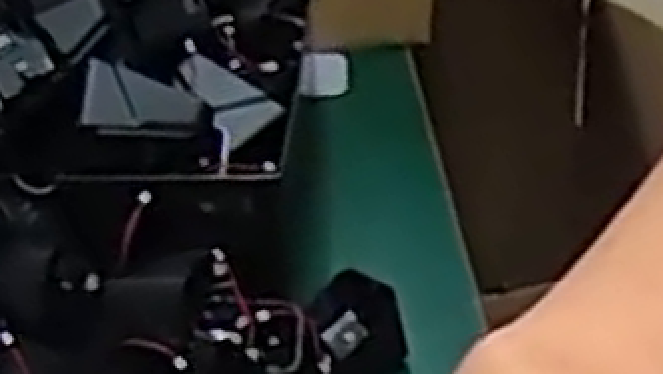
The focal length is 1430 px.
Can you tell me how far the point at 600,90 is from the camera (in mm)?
1341

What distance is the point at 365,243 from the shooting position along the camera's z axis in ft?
2.77

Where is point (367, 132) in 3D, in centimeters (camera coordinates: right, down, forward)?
(2.2, -3.4, 88.0)

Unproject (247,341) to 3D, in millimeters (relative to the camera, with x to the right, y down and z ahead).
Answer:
(-39, 72, 665)

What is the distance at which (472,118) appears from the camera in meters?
1.29

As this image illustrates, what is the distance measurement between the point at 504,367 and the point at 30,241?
0.40m

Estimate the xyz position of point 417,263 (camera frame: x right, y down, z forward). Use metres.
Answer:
(0.051, 0.046, 0.856)

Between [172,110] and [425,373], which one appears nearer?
[172,110]

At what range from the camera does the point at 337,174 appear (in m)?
0.86

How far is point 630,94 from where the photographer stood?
1358 millimetres

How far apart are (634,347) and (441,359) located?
0.56 meters

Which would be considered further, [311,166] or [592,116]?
[592,116]

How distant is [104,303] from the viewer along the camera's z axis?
24.55 inches

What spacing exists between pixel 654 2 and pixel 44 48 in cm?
220.8

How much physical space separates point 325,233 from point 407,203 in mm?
59

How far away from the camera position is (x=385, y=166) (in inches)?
34.49

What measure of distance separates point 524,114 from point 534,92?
0.02 meters

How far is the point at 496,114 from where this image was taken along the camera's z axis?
1301mm

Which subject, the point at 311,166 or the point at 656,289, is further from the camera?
the point at 311,166

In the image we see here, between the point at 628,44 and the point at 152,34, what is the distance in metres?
0.68

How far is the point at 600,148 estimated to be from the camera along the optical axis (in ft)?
4.46

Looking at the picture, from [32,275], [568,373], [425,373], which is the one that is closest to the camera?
[568,373]

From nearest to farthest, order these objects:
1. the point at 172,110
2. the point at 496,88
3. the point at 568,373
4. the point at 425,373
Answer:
1. the point at 568,373
2. the point at 172,110
3. the point at 425,373
4. the point at 496,88
